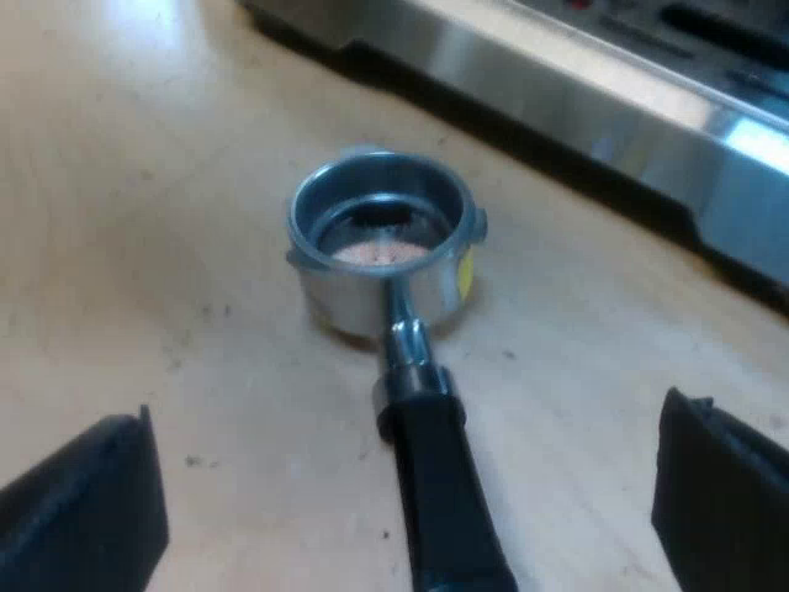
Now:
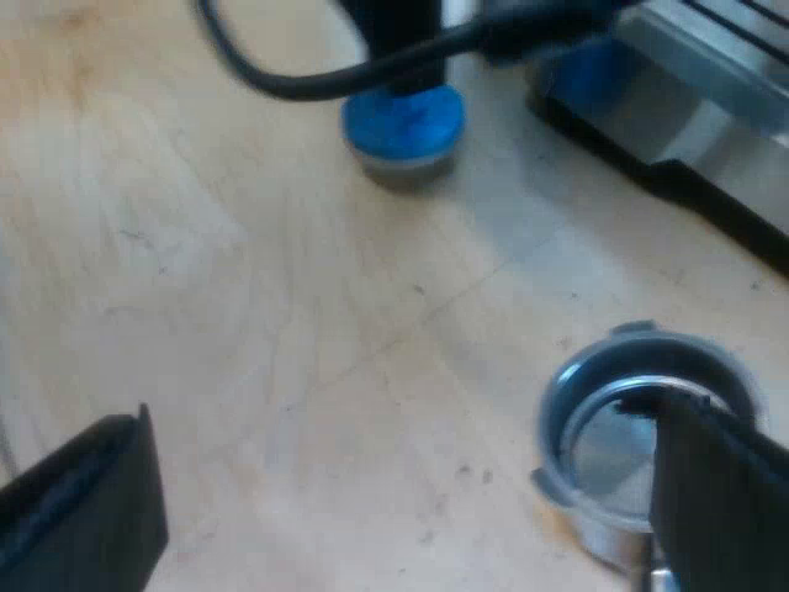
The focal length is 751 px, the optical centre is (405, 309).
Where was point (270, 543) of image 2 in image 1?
[21, 398]
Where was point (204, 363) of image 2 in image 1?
out of view
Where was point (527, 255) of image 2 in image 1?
[247, 137]
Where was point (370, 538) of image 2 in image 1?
[120, 376]
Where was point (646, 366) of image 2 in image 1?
[346, 191]
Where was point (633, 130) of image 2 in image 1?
[325, 25]
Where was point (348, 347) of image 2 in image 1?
[82, 229]
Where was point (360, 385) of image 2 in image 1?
[98, 258]
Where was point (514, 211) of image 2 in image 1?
[232, 103]
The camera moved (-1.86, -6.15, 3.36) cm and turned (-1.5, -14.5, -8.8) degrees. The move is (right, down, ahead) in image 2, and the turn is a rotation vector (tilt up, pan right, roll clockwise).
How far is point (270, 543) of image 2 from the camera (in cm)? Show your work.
Same point in image 1: (21, 398)
Lens distortion: small
With the camera's turn undone = (21, 398) rotated by (1.5, 14.5, 8.8) degrees = (231, 331)
Shift in y = 331 - 543 = -212 px
Pixels from centre = 331 - 309 = 22 px
Depth = (focal length * move down - pixels from centre * move ahead) / shift = (751 * (-6.15) - 22 * 3.36) / (-212) = (-4618.65 - 73.92) / (-212) = -4692.57 / (-212) = 22.1 cm
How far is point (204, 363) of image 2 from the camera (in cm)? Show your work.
Same point in image 1: out of view, so can't triangulate
Depth ~ 26.1 cm
